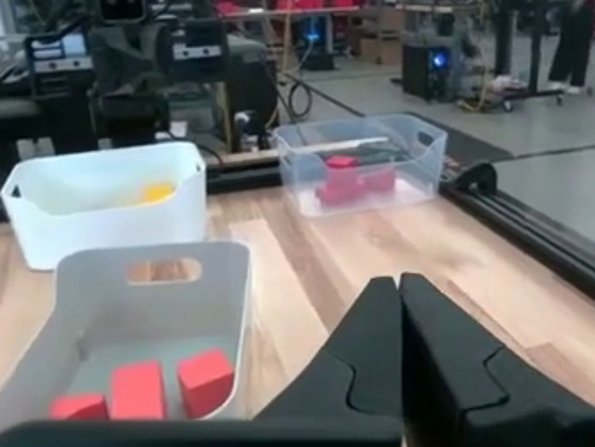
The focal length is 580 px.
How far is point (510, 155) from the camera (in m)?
3.61
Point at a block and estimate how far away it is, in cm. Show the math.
Position in the image: (137, 378)
Opposite edges: (112, 391), (163, 391)
Apparent size = 163 - 112 = 51 px
True size ~ 3.2 cm
Depth = focal length * true size / apparent size = 580 * 3.2 / 51 = 36.4 cm
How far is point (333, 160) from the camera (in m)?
0.69
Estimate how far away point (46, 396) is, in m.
0.36
